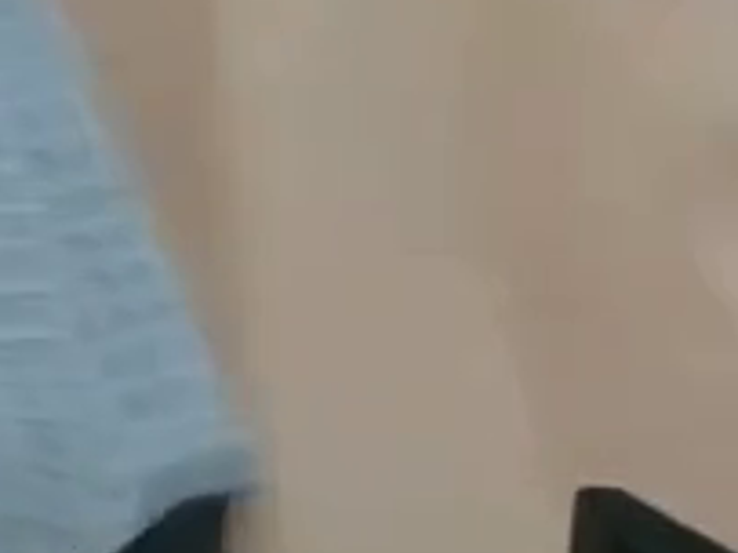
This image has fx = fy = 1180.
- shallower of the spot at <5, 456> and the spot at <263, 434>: The spot at <5, 456>
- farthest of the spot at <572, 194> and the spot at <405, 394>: The spot at <572, 194>
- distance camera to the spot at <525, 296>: 21.6 cm
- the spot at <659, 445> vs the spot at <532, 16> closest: The spot at <659, 445>
